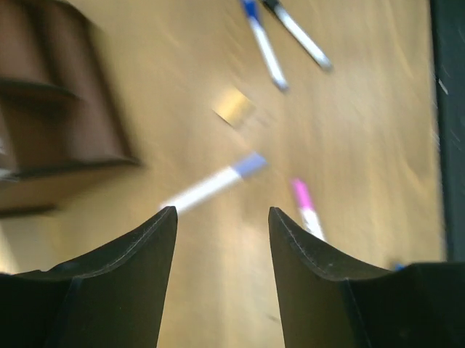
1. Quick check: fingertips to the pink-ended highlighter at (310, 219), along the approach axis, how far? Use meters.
0.065 meters.
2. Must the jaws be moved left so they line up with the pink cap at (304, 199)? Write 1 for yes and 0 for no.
0
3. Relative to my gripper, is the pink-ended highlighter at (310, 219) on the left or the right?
Right.
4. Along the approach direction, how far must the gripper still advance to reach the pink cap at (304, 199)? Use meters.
0.080 meters.
